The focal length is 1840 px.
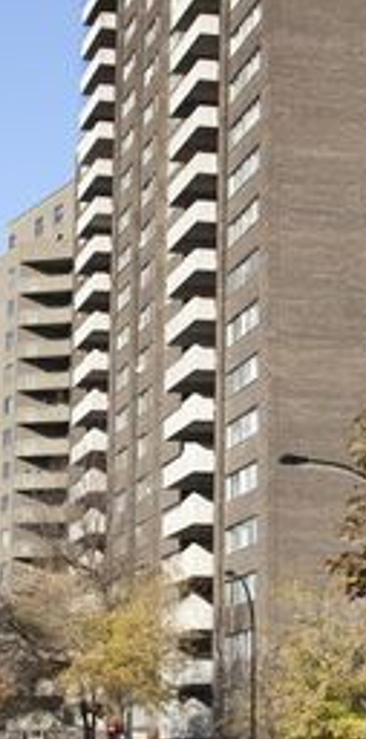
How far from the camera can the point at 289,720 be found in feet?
178

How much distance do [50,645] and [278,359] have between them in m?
15.5

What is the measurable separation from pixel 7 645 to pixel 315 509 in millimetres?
15238

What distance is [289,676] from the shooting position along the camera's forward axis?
5555cm

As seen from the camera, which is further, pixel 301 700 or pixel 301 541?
pixel 301 541

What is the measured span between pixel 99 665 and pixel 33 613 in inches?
182

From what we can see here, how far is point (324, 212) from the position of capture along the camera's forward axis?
7894 cm

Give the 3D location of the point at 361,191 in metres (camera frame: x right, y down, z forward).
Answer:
(7.67, -7.60, 79.40)

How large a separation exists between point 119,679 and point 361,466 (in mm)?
25807

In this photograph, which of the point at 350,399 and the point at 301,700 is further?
the point at 350,399

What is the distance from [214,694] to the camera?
76.1 m

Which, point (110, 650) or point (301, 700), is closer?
point (301, 700)

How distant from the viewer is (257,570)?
7542cm

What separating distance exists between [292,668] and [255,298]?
28139 millimetres

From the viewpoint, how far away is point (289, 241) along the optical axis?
78.1m

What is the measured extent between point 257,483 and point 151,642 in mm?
7931

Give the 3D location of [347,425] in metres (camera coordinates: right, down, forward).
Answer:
(6.71, 2.30, 75.23)

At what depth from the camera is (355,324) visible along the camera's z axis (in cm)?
7713

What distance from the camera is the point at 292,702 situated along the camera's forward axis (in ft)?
177

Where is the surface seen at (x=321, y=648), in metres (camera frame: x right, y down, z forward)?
(4.11, 8.26, 54.46)

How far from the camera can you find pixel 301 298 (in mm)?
77186
